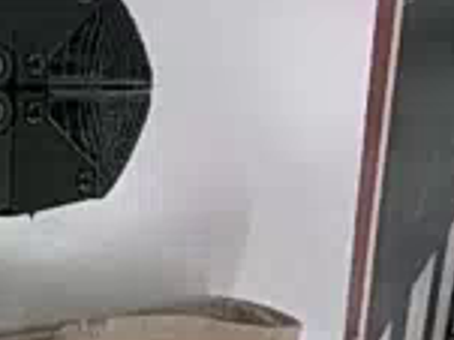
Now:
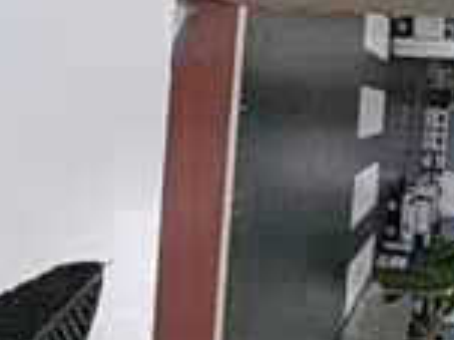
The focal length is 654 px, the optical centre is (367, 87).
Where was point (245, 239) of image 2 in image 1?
[414, 29]
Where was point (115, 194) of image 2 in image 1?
out of view
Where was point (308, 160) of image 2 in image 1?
out of view
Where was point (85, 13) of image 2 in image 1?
out of view
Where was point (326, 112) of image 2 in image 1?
out of view
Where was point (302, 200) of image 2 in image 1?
out of view
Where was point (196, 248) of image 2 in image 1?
hidden
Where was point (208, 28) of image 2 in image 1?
out of view
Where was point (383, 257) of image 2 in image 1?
out of view
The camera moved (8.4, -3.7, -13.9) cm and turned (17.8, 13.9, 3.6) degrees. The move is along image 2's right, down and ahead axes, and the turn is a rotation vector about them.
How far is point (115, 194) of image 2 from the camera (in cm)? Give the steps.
Match in image 1: out of view, so can't triangulate
Depth by eye ≈ 51.5 cm
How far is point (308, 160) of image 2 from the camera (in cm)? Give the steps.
Match in image 1: out of view, so can't triangulate
Depth by eye ≈ 479.6 cm
